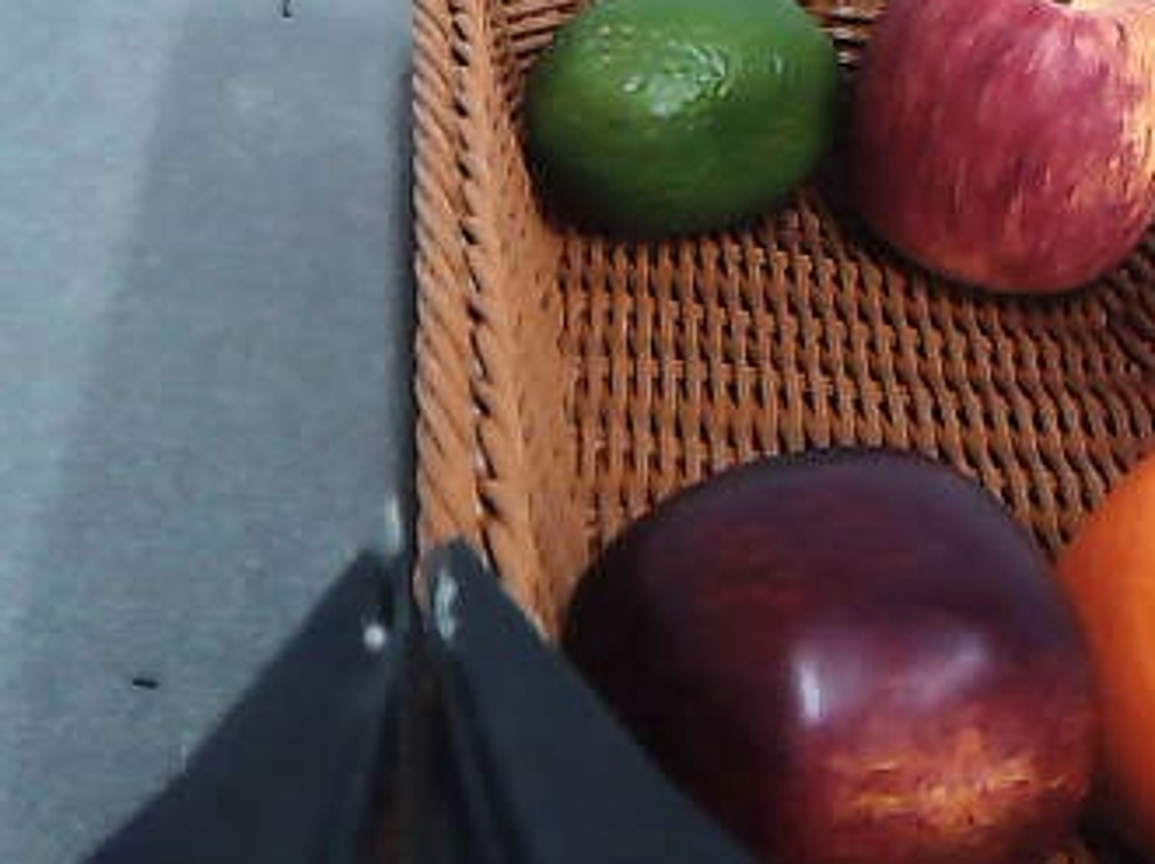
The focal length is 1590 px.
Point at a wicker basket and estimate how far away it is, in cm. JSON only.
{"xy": [589, 369], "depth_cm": 32.5}
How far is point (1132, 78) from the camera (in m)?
0.33
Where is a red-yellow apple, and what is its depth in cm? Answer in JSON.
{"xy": [1027, 99], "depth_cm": 32.8}
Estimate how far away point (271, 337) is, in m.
0.34
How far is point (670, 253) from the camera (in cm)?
36.4
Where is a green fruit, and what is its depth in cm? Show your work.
Pixel: (684, 92)
Opposite edges: (526, 104), (834, 104)
Apparent size = 834 - 526 = 308 px
True size ~ 7.0 cm
Depth = focal length * true size / apparent size = 1590 * 7.0 / 308 = 36.1 cm
